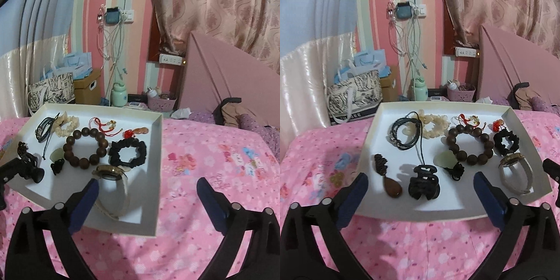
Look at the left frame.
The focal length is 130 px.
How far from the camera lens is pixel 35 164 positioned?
18.8 centimetres

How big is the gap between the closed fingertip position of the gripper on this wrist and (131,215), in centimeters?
8.3

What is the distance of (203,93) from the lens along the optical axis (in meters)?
0.747

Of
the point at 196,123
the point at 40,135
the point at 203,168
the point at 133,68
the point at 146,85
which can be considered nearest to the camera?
the point at 203,168

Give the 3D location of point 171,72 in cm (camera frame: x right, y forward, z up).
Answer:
(21.2, 81.2, 46.4)

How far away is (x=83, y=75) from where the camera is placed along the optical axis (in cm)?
62.7

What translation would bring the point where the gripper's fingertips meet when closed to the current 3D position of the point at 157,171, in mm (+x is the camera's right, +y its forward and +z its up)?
(19, 68, -11)

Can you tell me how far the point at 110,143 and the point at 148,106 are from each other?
0.688 metres

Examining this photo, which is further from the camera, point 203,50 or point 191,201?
point 203,50

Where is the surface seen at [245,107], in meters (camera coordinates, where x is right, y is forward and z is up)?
(0.807, 0.762, 0.257)

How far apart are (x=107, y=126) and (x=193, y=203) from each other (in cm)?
22.9

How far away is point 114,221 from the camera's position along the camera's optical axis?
0.160 m

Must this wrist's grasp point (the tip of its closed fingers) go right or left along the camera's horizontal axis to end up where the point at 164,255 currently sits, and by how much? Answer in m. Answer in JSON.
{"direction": "right", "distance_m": 0.022}

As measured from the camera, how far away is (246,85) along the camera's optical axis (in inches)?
26.66

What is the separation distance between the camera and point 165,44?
675mm

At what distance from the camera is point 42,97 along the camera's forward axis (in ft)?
1.443

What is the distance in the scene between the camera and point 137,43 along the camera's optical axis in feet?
2.198

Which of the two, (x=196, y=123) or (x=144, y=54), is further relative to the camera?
(x=144, y=54)

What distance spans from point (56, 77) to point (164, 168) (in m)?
0.560

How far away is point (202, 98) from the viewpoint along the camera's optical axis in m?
0.767

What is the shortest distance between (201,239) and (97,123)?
0.990 ft

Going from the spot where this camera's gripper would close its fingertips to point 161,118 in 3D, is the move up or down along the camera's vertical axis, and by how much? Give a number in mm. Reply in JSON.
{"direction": "up", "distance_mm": 83}

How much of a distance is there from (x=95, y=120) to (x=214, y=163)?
0.267 meters

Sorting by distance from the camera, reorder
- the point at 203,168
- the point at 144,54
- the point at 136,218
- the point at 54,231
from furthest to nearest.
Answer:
the point at 144,54, the point at 203,168, the point at 136,218, the point at 54,231

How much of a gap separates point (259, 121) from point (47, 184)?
130.6 cm

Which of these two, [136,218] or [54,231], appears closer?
[54,231]

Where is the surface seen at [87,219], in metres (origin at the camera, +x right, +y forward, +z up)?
(-0.078, 0.156, -0.115)
